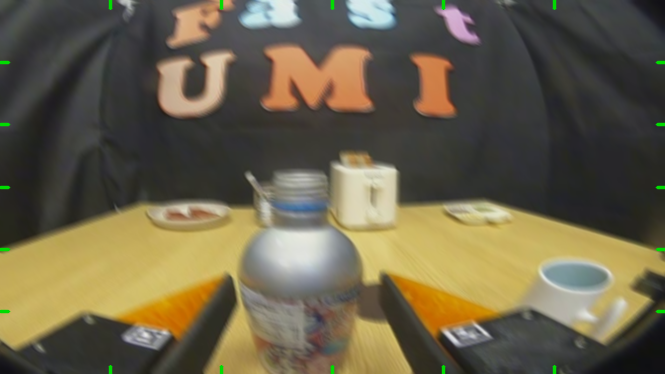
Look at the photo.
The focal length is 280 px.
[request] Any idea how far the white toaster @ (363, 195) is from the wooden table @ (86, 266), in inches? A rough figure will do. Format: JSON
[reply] {"estimate_in": 20}
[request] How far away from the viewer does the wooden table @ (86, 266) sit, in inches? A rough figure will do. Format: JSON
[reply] {"estimate_in": 11}
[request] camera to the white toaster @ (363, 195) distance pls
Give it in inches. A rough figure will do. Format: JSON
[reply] {"estimate_in": 21}
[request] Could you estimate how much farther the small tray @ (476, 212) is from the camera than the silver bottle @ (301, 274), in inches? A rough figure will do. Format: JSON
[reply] {"estimate_in": 19}
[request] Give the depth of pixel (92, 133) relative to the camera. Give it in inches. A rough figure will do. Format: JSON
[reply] {"estimate_in": 27}
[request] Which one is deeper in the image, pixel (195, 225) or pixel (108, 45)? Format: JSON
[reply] {"estimate": "pixel (108, 45)"}
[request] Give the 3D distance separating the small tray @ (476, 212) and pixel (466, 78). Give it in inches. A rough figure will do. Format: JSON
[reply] {"estimate_in": 19}
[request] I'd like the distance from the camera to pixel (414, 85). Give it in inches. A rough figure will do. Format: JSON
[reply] {"estimate_in": 29}
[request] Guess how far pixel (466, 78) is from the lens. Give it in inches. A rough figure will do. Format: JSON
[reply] {"estimate_in": 29}
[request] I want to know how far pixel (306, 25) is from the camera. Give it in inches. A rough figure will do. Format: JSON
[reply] {"estimate_in": 28}
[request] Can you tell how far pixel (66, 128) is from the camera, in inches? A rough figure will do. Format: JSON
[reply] {"estimate_in": 23}
